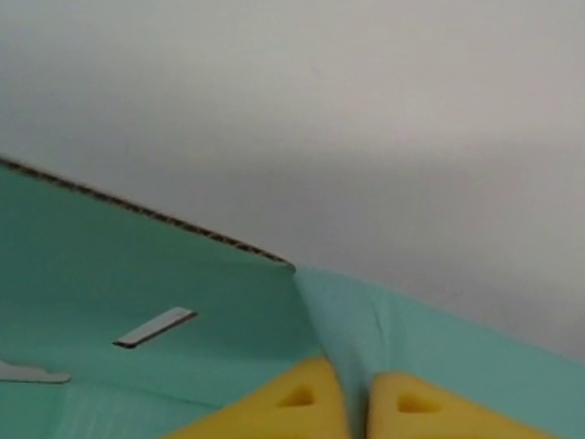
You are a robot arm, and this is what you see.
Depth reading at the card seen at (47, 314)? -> I'd say 6.9 inches.
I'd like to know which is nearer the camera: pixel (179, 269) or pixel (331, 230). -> Closer: pixel (179, 269)
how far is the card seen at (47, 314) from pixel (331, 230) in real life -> Estimated: 3.9 inches.
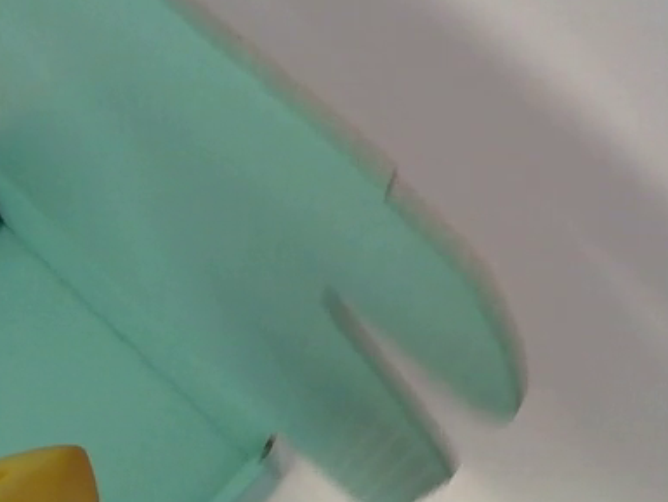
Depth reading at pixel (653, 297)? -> I'd say 10.0 inches.
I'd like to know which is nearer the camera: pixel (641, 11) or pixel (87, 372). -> Closer: pixel (87, 372)
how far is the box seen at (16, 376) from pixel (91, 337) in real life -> Estimated: 1.1 inches.
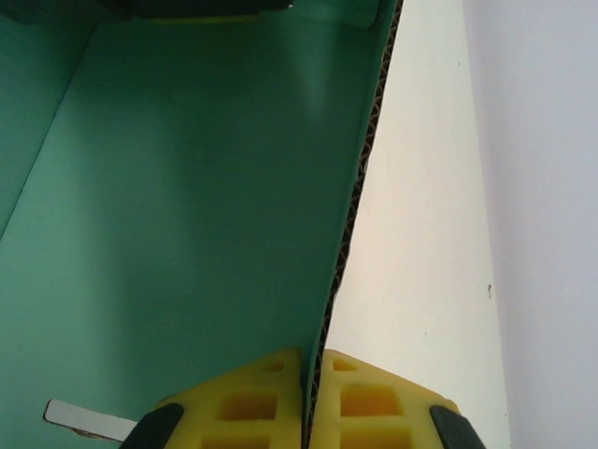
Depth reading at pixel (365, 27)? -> I'd say 5.3 inches.
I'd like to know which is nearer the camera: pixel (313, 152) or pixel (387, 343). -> Closer: pixel (313, 152)
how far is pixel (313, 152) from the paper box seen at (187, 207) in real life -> Estimated: 1.9 inches.
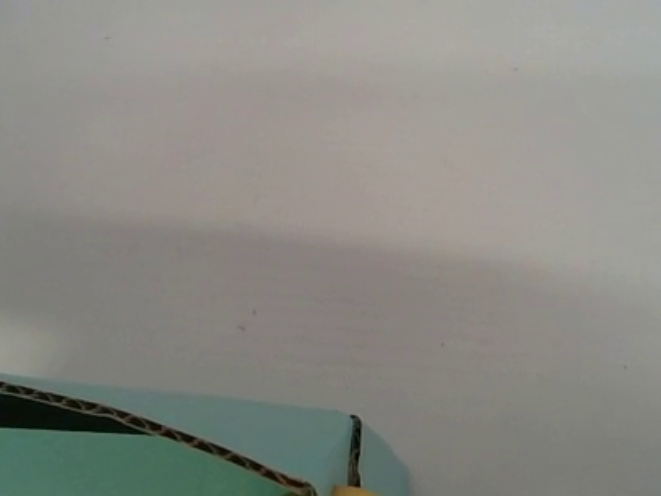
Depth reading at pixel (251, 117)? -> I'd say 10.8 inches.
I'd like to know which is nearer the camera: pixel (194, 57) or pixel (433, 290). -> Closer: pixel (433, 290)
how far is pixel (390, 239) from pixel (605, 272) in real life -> Estimated: 2.9 inches.
